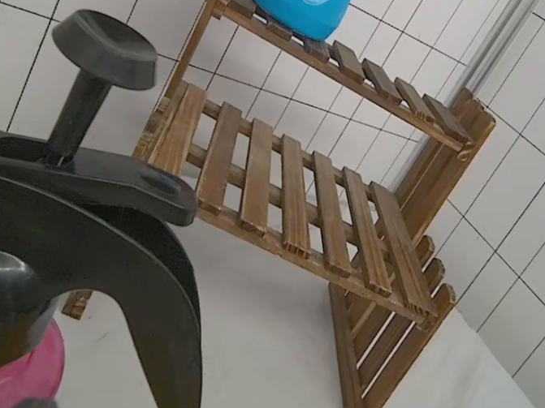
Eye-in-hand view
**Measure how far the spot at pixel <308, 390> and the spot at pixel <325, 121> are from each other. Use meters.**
0.410

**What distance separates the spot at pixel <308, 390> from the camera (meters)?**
0.569

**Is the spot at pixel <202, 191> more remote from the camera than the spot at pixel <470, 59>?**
no

